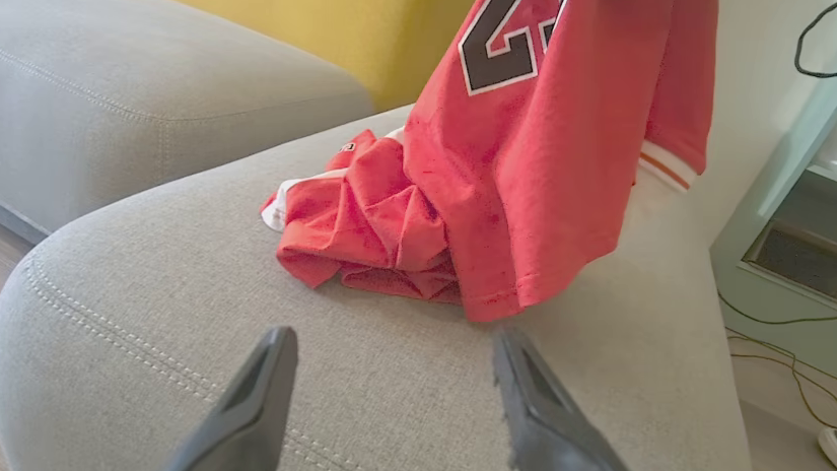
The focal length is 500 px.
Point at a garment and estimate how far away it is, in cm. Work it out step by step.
Pixel: (463, 209)
Opposite edges: (450, 51), (623, 216)
Size in pixels = √((623 - 450)² + (216 - 51)²) = 239 px
Physical size ≈ 13.5 cm
Distance = focal length × physical size / size in pixels = 500 × 13.5 / 239 = 28.2 cm
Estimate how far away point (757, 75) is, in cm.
114.5
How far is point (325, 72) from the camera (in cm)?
86.1
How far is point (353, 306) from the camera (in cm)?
32.1
